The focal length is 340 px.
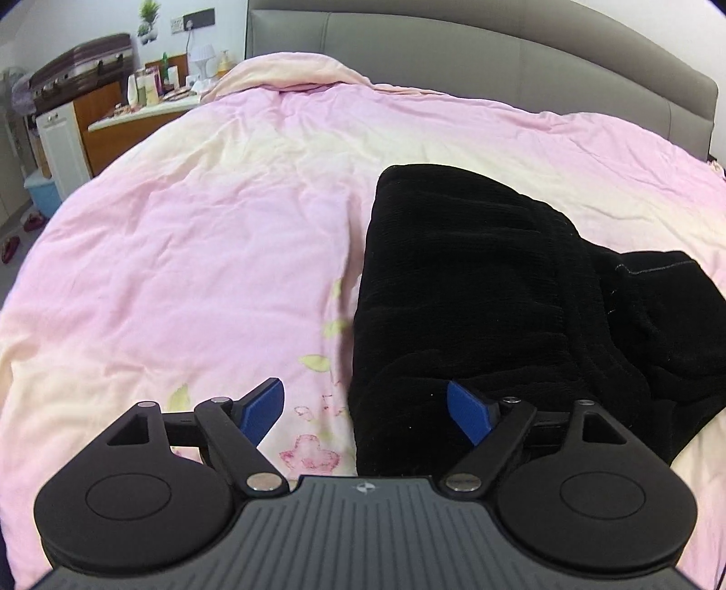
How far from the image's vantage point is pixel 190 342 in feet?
0.740

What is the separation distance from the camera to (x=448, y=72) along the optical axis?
0.818 metres

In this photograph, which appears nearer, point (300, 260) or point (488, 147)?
point (300, 260)

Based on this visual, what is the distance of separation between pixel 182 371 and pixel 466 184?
9.91 inches

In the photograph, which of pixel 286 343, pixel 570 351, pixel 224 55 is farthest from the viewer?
pixel 224 55

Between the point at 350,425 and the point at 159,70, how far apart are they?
5.299 ft

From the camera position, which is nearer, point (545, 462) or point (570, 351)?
point (545, 462)

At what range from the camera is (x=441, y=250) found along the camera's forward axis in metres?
0.212

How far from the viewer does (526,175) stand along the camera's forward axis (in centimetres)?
45.9

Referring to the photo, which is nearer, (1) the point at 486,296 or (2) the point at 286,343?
(1) the point at 486,296

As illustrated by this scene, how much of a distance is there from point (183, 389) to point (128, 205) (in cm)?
26.8

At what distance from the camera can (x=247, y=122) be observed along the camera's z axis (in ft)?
1.711

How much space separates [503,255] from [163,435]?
0.209 meters

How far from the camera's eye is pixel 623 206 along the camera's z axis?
442mm

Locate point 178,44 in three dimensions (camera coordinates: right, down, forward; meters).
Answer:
(-0.801, -1.111, 0.966)

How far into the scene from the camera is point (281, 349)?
0.230m

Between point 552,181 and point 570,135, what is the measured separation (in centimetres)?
31.3

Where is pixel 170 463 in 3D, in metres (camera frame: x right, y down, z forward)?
(-0.043, 0.035, 0.060)

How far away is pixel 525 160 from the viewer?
500 mm

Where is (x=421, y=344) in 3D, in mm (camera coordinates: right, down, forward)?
(31, 23, 184)

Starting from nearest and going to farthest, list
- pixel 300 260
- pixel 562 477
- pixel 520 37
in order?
pixel 562 477 → pixel 300 260 → pixel 520 37

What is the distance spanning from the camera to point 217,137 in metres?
0.464

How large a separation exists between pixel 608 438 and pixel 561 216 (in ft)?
0.717
